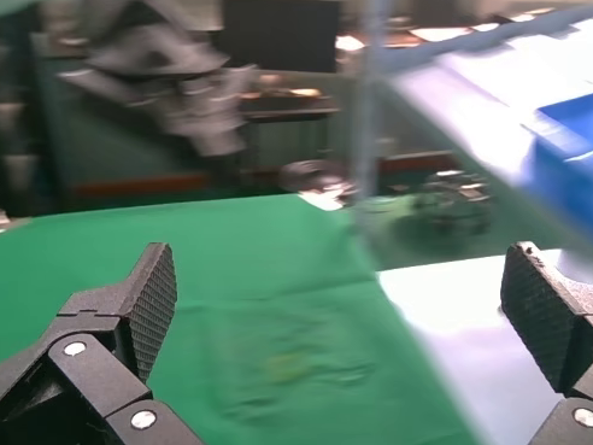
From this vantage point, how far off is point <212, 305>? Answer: 69 cm
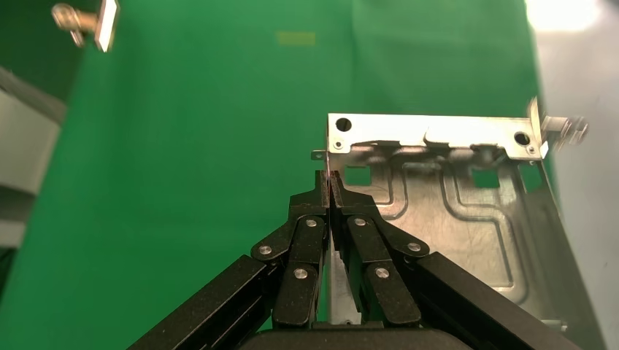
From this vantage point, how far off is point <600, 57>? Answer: 41 cm
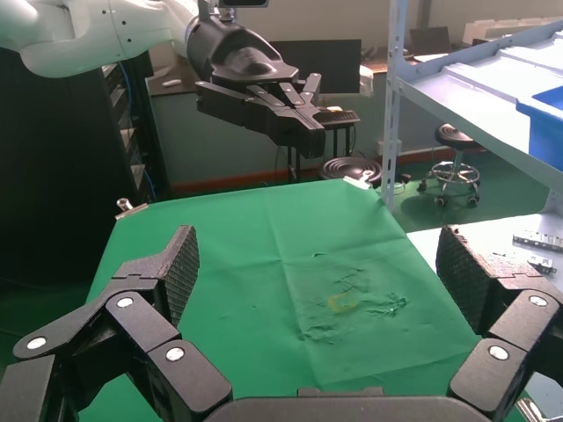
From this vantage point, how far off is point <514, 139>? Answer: 42 cm
